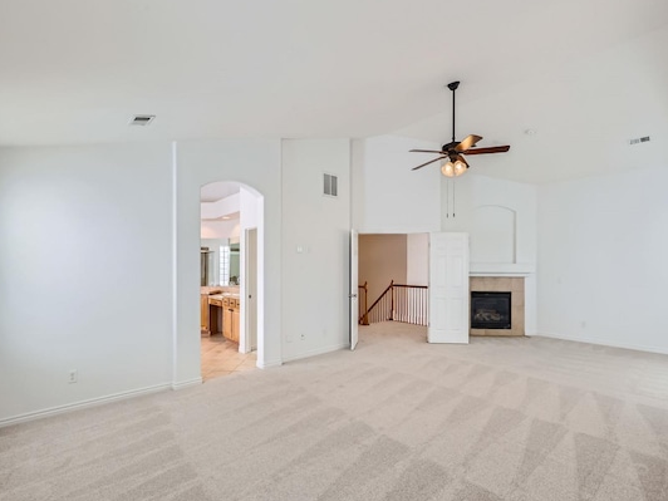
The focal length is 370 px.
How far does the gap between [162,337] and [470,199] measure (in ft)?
20.6

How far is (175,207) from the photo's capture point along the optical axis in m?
4.45

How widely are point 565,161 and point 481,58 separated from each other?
13.4 feet

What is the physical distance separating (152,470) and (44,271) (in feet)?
7.61

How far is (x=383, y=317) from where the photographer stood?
10158 mm

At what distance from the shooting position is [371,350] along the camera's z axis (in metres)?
6.36

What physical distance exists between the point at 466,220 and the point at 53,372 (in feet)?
23.5

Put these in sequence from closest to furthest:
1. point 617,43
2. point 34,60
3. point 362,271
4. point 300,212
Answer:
point 34,60 → point 617,43 → point 300,212 → point 362,271

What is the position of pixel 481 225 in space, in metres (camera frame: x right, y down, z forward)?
(3.11, -0.51, 7.89)

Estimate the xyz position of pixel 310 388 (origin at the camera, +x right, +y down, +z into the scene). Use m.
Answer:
(-0.28, 1.69, 4.45)

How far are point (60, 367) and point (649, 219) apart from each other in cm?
877

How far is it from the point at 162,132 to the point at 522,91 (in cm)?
425

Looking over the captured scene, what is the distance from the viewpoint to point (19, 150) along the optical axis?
11.8 ft

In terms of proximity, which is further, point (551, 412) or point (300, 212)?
point (300, 212)

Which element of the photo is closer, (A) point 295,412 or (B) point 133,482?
(B) point 133,482

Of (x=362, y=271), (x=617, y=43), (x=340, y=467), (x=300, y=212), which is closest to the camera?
(x=340, y=467)

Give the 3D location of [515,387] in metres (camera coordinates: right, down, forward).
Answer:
(2.22, 1.68, 4.51)

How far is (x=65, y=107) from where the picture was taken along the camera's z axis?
2.89 m

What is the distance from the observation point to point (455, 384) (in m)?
4.61

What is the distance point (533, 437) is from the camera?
10.5ft

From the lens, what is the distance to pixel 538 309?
7775mm

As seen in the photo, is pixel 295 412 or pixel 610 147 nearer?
pixel 295 412

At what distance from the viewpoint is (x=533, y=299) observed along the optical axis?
779 centimetres
